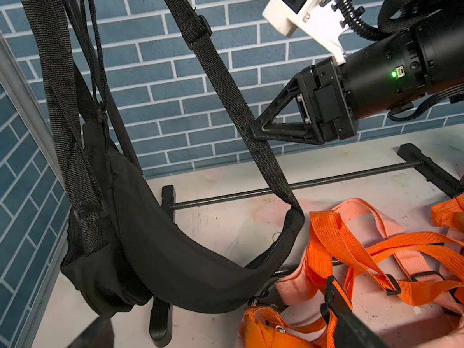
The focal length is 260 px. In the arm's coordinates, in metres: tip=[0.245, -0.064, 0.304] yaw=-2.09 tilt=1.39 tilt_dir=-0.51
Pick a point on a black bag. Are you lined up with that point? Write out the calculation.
Black bag: pixel (132, 258)
Going straight down, the gripper lands: below the picture
Gap right in the picture ≈ -0.100 m
Gap up in the picture ≈ 0.112 m
Picture right, in the arm's axes = (cos(yaw), sin(yaw)) = (cos(-2.09), sin(-2.09)) = (-0.496, -0.868)
Picture up, in the arm's axes = (-sin(yaw), cos(yaw)) = (0.868, -0.496)
Move = gap right × picture right + gap up × picture up = -0.100 × (-0.496, -0.868) + 0.112 × (0.868, -0.496) = (0.147, 0.031) m
Goal = tip + move = (0.245, -0.064) + (0.147, 0.031) = (0.392, -0.033) m
Length of the move = √(0.147² + 0.031²) = 0.150 m
Lined up (within 0.02 m)? 0.150 ≥ 0.02, so no
